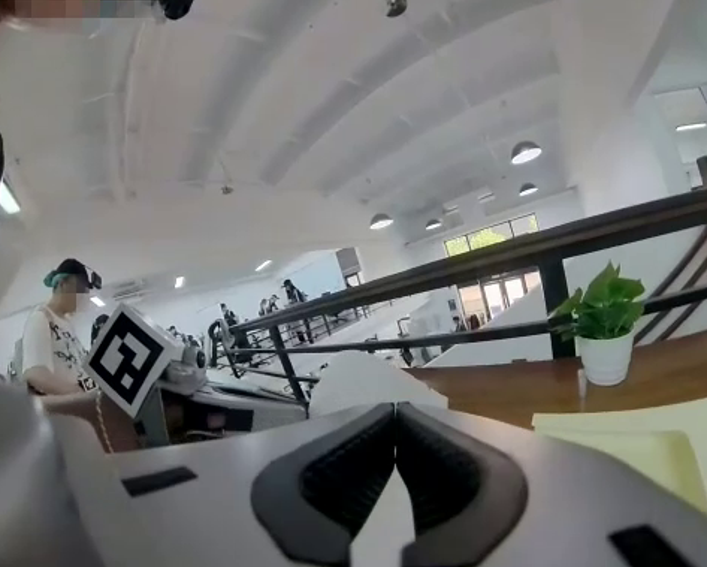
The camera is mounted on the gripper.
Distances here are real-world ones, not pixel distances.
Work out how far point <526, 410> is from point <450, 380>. 8 inches.
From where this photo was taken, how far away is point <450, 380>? 19 inches.
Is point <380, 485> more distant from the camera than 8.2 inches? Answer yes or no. No.
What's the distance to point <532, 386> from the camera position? 13 inches.
